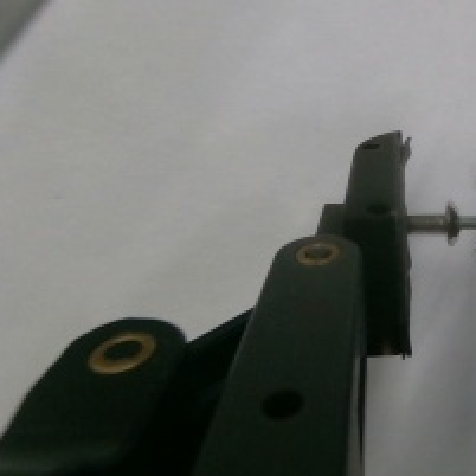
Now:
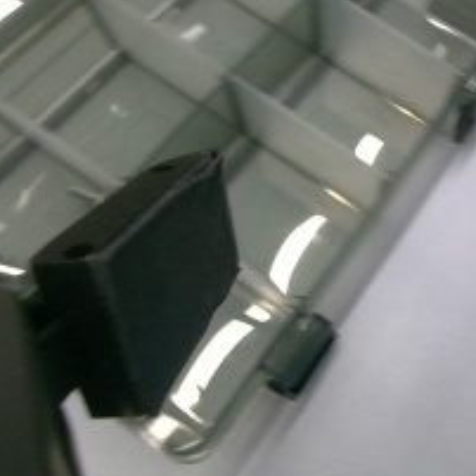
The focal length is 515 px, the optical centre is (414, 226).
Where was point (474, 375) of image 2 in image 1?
[137, 230]
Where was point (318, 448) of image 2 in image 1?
out of view
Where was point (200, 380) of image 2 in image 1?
out of view
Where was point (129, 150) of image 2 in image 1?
out of view
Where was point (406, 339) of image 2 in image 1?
[24, 183]
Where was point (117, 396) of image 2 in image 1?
on the gripper
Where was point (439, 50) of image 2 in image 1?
out of view
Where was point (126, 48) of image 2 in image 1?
out of view
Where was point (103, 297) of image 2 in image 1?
on the gripper
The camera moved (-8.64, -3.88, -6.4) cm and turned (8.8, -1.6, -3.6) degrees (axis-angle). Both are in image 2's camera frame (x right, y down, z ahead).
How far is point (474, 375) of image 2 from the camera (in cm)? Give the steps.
In image 1: (137, 230)
Lens distortion: small
With the camera's turn undone = (137, 230) rotated by (-8.8, 1.6, 3.6) degrees = (150, 292)
Disparity in x = 150 - 474 = -324 px
Pixels from centre = 150 - 414 = -264 px
Depth = (focal length × move right - pixels from centre × move ahead) / disparity = (515 × (-8.64) - (-264) × (-6.4)) / (-324) = (-4449.6 - 1689.6) / (-324) = -6139.2 / (-324) = 18.9 cm
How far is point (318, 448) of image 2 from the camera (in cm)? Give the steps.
In image 1: out of view, so can't triangulate
Estimated depth ≈ 17.3 cm
